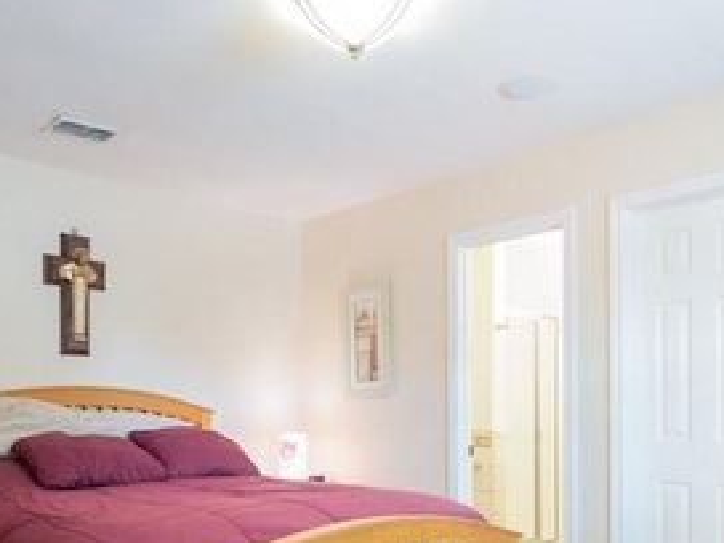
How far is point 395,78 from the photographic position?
9.63 ft

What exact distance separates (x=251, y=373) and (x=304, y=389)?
1.40ft

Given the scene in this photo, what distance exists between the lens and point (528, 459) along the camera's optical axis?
5105mm

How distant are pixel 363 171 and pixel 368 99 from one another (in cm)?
91

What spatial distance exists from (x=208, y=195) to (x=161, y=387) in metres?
1.15

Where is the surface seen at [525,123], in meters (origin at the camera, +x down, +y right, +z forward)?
(-0.61, 0.71, 3.40)

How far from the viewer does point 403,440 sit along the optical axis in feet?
13.6

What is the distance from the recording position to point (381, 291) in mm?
4380

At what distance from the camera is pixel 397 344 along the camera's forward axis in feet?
14.0

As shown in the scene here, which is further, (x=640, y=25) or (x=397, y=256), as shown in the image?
(x=397, y=256)

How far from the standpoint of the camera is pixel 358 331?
448 centimetres

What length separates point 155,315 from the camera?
4138 mm

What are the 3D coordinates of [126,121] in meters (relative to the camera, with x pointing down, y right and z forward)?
(-0.61, -1.03, 3.27)

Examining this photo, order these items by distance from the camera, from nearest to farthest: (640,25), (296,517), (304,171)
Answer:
(296,517) → (640,25) → (304,171)

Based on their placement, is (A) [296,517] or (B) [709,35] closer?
(A) [296,517]

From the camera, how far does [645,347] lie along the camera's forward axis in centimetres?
330

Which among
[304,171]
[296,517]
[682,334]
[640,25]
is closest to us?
[296,517]

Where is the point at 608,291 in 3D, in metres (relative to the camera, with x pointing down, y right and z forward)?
(0.12, 1.09, 3.32)

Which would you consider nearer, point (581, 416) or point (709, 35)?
point (709, 35)

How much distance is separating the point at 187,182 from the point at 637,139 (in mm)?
2275

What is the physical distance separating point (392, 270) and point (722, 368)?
74.8 inches

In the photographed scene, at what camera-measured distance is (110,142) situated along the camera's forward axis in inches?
138

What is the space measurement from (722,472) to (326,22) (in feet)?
7.68
